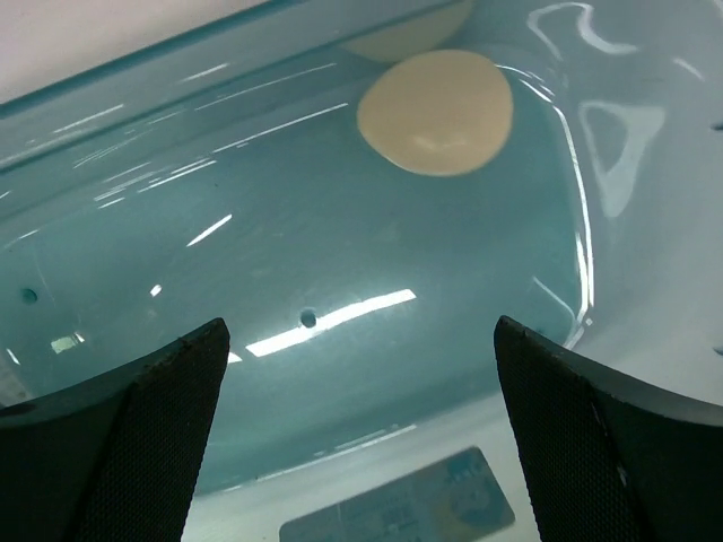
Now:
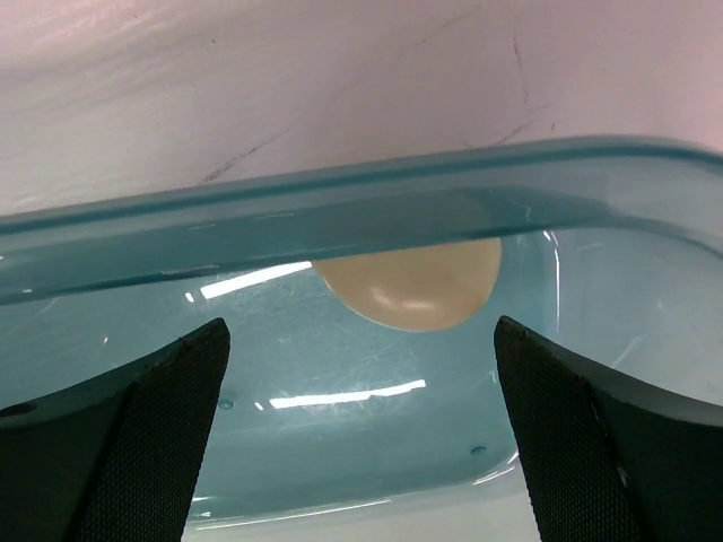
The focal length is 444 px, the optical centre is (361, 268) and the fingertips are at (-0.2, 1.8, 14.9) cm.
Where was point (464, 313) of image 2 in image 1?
[497, 143]
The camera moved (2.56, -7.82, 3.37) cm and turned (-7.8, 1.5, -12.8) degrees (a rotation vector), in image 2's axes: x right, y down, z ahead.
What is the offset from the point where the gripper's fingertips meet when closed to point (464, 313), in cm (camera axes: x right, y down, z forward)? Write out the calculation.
Match in image 1: (497, 143)
Lens distortion: small
Corrected for the turn = (497, 143) rotated by (7.8, -1.5, 12.8) degrees = (522, 111)
Parallax in y = 111 - 313 = -202 px
Pixels from centre = 111 - 268 = -157 px
Depth = (focal length · move down - pixels from centre · move ahead) / parallax = (444 · (-7.82) - (-157) · 3.37) / (-202) = (-3472.08 - (-529.09)) / (-202) = -2942.99 / (-202) = 14.6 cm
Right of the camera = (x - centre x) · depth / focal length = (464 - 361) · 14.6 / 444 = 3.4 cm
Down from the camera = (y - centre y) · depth / focal length = (313 - 268) · 14.6 / 444 = 1.5 cm
Offset = (right, down, depth) - fingertips = (3.4, 1.5, 14.6) - (-0.2, 1.8, 14.9) = (3.6, -0.3, -0.3) cm
Is that point where the fingertips would close? maybe
